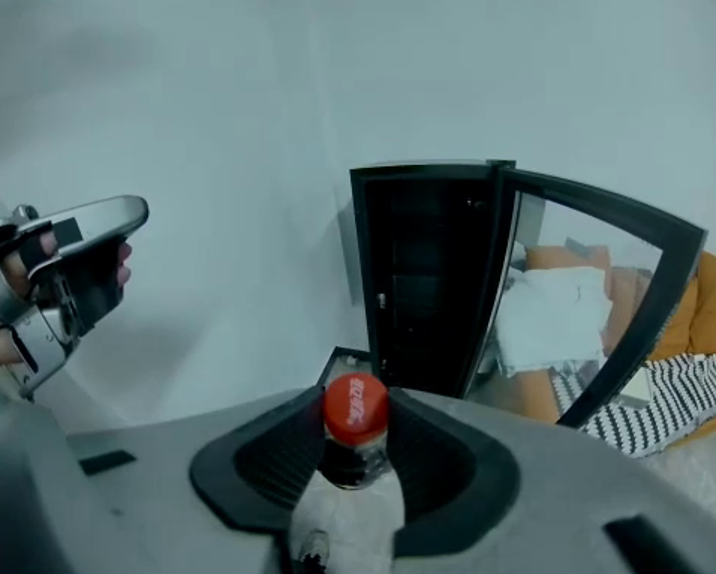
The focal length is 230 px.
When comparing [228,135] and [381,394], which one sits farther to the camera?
[228,135]

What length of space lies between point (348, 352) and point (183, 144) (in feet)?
4.008

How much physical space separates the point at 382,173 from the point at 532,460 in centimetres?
57.9

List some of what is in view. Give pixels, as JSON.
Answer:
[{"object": "bottle", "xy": [354, 477]}]

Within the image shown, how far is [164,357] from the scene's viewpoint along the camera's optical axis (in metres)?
0.371

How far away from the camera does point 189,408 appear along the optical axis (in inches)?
16.66

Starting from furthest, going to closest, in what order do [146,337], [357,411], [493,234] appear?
[493,234], [146,337], [357,411]

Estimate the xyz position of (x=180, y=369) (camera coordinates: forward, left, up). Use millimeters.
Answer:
(408, 390, -184)

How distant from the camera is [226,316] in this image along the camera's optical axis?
533mm

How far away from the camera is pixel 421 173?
489 millimetres

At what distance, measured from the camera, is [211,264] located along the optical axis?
1.561 feet

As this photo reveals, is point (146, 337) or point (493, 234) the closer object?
point (146, 337)

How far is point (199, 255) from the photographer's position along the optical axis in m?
0.443

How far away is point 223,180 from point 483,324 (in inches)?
30.80

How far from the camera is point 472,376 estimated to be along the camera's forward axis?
28.24 inches

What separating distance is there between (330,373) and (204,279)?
38.01 inches

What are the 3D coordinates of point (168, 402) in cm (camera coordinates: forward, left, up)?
(37.4, 40.9, -25.3)

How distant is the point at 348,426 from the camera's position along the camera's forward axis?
95 mm
